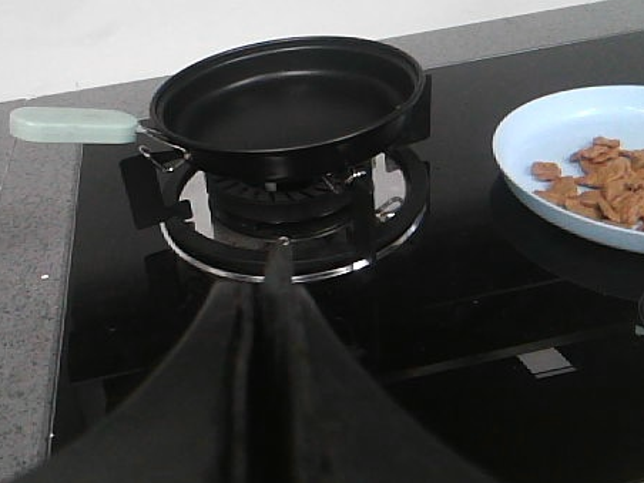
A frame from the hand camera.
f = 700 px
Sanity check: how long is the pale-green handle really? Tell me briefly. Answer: Approximately 2.4 inches.
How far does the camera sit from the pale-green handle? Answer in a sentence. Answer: It's 13.6 inches away.
